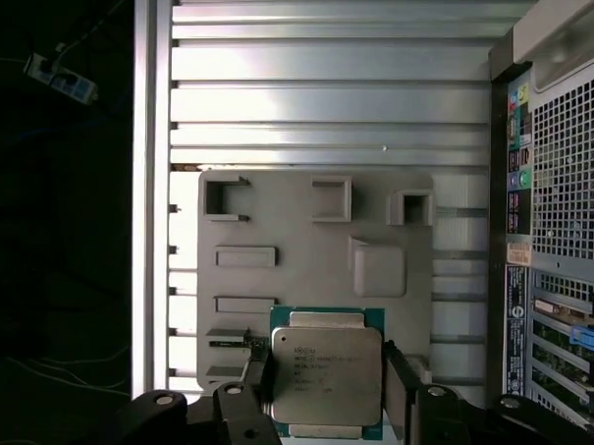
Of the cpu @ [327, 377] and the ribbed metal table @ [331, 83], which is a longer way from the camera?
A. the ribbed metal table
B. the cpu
A.
